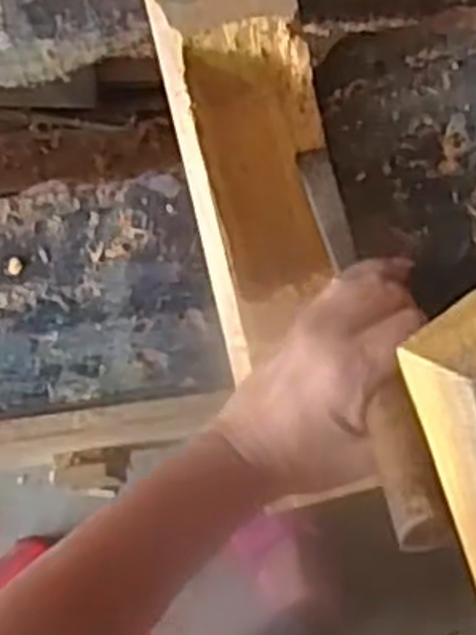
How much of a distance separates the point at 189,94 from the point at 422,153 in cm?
15.0

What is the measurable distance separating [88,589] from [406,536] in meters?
0.130

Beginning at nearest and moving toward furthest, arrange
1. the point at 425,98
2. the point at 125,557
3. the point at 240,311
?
the point at 125,557
the point at 240,311
the point at 425,98

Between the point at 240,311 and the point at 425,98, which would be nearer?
the point at 240,311

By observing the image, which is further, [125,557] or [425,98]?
[425,98]

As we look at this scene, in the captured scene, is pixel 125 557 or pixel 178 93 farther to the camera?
pixel 178 93

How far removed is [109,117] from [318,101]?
1.764ft

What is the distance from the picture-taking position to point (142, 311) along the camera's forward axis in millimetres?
592

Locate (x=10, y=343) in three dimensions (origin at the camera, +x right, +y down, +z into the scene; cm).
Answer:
(-13.5, 1.5, 59.3)

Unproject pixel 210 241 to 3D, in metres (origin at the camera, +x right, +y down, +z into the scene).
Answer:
(-0.016, -0.043, 0.551)

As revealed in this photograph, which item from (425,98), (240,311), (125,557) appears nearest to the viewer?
(125,557)

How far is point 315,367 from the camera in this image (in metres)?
0.455

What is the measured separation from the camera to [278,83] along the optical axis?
588mm

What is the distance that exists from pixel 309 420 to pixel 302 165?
18.2 centimetres

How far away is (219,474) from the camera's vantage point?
18.16 inches

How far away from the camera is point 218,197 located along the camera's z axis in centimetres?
55.8

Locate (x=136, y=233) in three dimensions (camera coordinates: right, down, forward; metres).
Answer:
(-0.062, -0.051, 0.599)

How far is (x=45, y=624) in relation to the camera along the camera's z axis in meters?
0.399

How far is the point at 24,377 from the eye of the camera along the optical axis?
1.935 ft

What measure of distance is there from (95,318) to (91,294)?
0.015m

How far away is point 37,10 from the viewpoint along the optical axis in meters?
0.627

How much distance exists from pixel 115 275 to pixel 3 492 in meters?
0.724

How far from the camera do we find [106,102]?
109.2 centimetres
